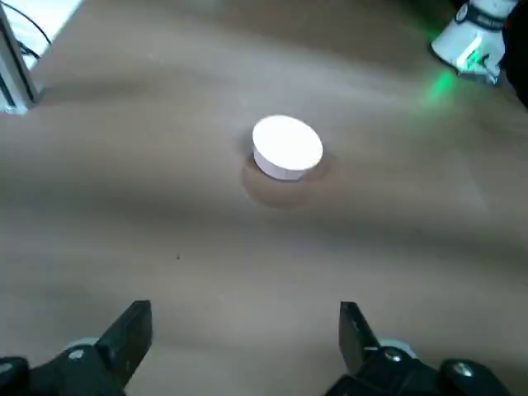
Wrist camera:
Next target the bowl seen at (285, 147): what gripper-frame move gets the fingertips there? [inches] right by 1.4, then up by 3.7, then forward by 14.9
